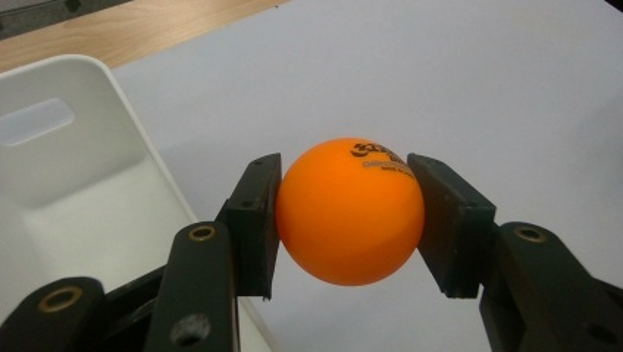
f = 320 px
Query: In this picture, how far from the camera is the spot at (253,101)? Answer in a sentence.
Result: The distance between the lens and the spot at (253,101) is 0.290 m.
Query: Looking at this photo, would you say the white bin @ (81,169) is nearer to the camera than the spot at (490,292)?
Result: No.
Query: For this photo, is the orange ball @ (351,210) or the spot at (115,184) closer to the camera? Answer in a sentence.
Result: Between the orange ball @ (351,210) and the spot at (115,184), the one that comes first in depth is the orange ball @ (351,210).
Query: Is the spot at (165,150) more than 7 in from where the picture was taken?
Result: Yes.
